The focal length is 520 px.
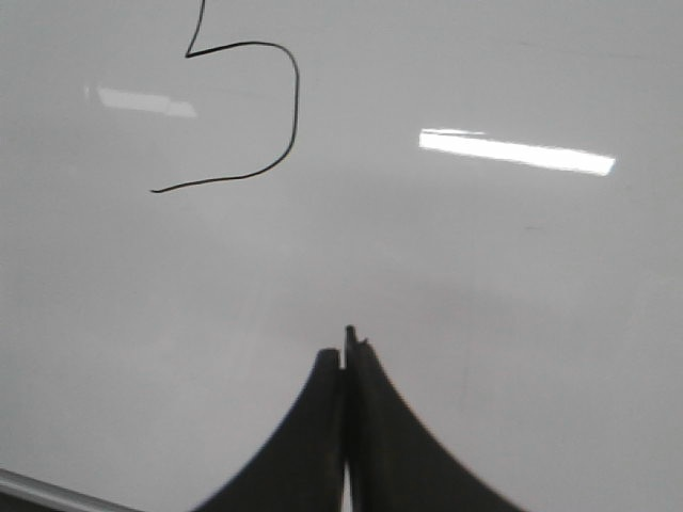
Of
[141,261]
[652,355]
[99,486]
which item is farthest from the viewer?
[99,486]

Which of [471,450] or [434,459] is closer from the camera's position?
[434,459]

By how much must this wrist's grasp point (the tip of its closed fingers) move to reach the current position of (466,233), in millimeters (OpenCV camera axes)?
(73, -38, 193)

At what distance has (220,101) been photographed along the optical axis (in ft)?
1.096

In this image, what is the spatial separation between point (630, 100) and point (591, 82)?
0.022 meters

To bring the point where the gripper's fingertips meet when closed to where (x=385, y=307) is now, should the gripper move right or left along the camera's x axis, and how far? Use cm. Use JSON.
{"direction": "right", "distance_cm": 2.6}

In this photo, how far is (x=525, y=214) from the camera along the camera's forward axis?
0.991 feet

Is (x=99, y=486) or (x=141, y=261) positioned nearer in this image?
(x=141, y=261)

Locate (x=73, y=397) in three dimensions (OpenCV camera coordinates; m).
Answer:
(-0.191, 0.111, 0.382)

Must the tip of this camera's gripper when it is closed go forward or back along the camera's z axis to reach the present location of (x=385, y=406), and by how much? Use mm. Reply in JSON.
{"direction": "back", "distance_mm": 30}

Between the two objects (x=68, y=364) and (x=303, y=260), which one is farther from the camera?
(x=68, y=364)

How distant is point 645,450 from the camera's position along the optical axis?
0.295 meters

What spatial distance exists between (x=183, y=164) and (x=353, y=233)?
122 millimetres

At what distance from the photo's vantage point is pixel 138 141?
349mm

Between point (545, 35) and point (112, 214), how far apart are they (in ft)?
0.955

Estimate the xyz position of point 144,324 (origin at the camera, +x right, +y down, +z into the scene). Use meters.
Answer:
(-0.132, 0.055, 0.361)

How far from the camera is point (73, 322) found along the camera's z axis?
37.5 cm

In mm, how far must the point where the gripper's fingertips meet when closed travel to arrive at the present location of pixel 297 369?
229

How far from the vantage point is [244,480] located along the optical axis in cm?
6.8

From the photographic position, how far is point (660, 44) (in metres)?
0.279

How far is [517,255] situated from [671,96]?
0.115 metres

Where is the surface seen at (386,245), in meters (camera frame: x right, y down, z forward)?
(0.030, 0.001, 0.320)

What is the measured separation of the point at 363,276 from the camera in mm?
325

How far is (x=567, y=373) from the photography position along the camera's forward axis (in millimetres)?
303

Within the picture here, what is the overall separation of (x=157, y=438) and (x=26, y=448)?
11.3cm

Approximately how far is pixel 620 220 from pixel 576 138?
5.1cm

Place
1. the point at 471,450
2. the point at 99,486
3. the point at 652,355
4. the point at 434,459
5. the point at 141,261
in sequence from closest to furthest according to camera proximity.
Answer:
the point at 434,459 < the point at 652,355 < the point at 471,450 < the point at 141,261 < the point at 99,486
